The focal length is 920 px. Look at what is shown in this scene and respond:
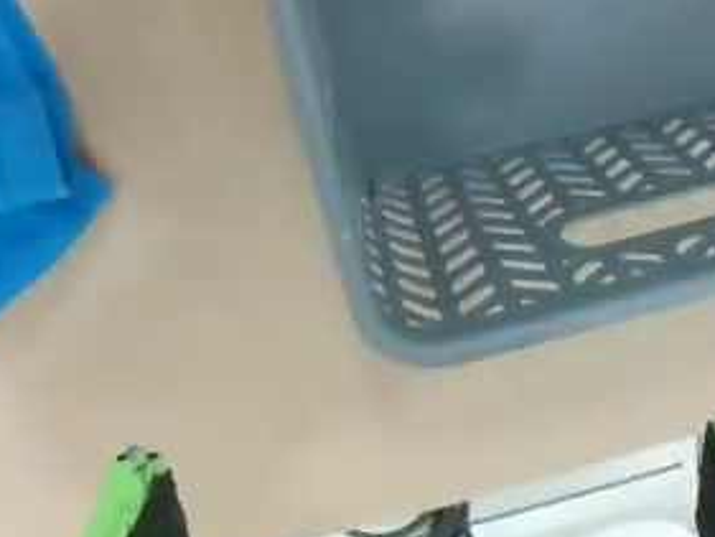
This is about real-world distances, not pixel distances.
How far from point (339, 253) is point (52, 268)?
0.564ft

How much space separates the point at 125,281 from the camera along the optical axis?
37.2 centimetres

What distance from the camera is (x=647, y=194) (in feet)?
1.036

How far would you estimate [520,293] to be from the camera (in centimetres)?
27.7

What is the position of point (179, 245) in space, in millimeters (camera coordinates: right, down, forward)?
(-72, -9, 369)

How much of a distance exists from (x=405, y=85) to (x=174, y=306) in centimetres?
13.1

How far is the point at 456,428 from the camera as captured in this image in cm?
41.9

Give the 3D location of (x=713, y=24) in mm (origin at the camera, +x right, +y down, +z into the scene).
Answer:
(150, -105, 363)

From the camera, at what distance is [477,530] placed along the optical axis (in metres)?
0.608

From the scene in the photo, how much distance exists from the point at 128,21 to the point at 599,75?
0.624 ft

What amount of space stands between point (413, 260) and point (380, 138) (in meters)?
0.082

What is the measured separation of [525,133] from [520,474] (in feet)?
0.551

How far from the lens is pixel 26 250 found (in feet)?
1.153

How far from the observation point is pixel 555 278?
28.3cm

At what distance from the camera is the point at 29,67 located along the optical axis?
1.093ft

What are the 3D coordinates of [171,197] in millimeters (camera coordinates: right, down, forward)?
(-74, -28, 361)

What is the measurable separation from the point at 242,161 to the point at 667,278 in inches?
6.72

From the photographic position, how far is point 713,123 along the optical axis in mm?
360
